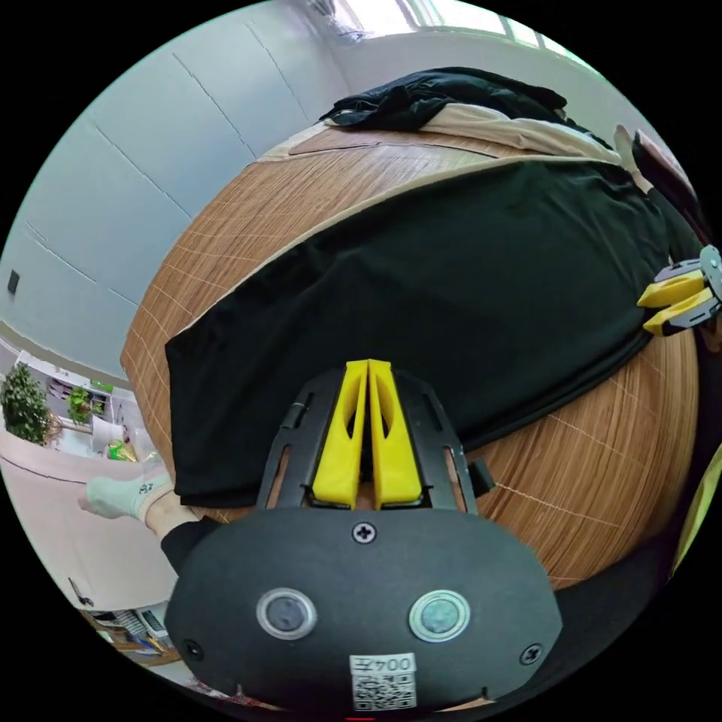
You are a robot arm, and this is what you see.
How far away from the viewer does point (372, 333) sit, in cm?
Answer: 23.4 cm.
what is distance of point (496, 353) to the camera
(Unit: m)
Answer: 0.193 m.
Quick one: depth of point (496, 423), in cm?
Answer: 17.7 cm.
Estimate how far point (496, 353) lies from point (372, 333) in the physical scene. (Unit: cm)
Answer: 13.5 cm.
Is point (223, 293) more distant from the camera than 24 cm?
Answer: Yes.
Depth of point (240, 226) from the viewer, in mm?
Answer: 430 mm.
